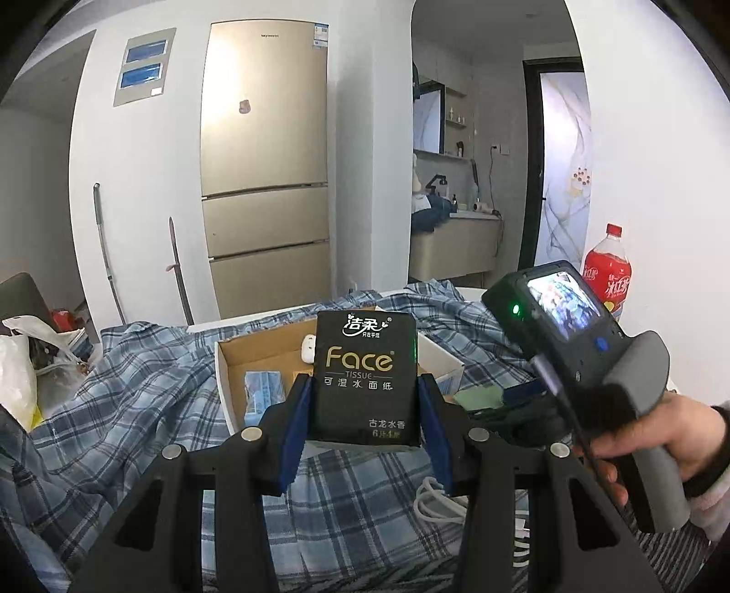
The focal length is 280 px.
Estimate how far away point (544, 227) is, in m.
1.66
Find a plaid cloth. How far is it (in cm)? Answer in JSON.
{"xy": [346, 527], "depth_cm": 15.9}
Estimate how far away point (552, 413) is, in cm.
11.4
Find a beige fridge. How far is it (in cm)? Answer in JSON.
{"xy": [264, 79], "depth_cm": 77.4}
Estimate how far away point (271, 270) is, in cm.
111.7
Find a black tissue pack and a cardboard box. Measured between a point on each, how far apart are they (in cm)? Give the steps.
Black tissue pack: pixel (366, 353), depth ≈ 11.9 cm
Cardboard box: pixel (274, 349), depth ≈ 36.0 cm
Offset in the image plane ≈ 12.6 cm
Depth offset = 36.0 - 11.9 = 24.1 cm
Distance = √(offset in the image plane² + depth offset²) = √(12.6² + 24.1²) = 27.2 cm
